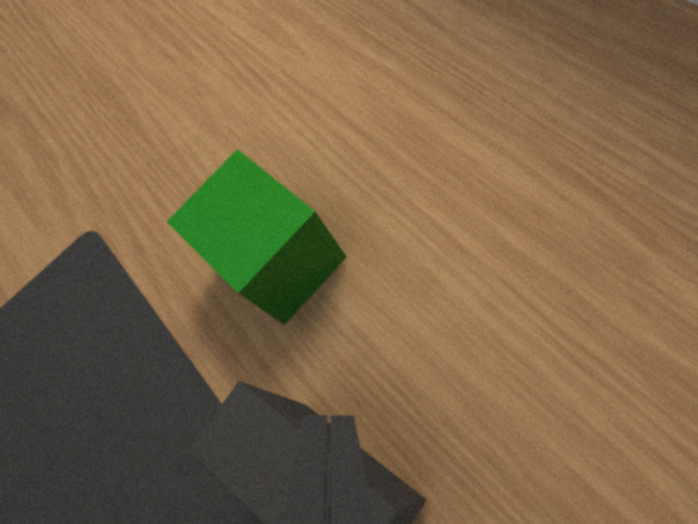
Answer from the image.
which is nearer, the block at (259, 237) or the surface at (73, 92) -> the block at (259, 237)
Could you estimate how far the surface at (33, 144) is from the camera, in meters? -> 0.438 meters
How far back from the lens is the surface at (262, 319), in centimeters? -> 32.6 centimeters
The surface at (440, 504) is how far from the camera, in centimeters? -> 26.4 centimeters
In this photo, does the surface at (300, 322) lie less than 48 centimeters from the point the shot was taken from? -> yes
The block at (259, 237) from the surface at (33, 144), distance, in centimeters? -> 28.5 centimeters
